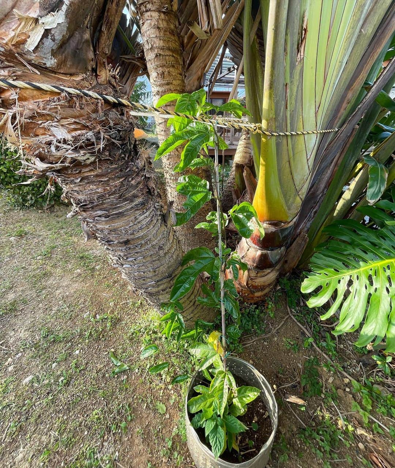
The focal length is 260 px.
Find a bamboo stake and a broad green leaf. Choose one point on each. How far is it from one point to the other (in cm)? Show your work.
Bamboo stake: pixel (219, 247), depth ≈ 87.7 cm
Broad green leaf: pixel (192, 271), depth ≈ 90.6 cm
Difference across the image ≈ 12.7 cm
Depth difference = 90.6 - 87.7 = 2.9 cm
Straight-line distance = √(difference across the image² + depth difference²) = √(12.7² + 2.9²) = 13.0 cm
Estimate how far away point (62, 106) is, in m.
0.658
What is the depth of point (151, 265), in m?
1.022
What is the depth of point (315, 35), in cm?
83.3
